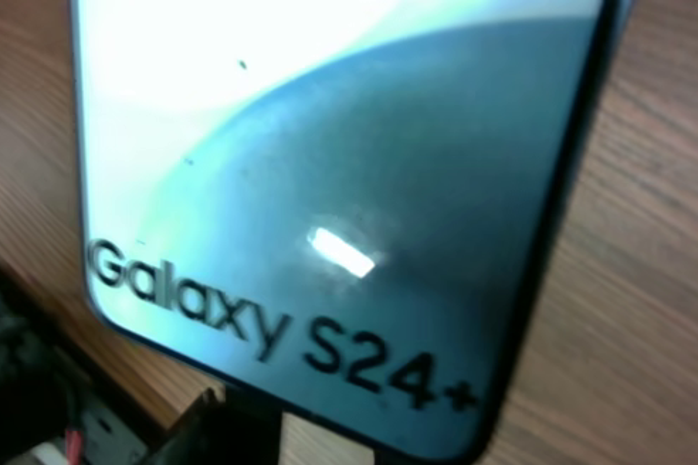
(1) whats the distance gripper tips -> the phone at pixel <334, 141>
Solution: 2.4 inches
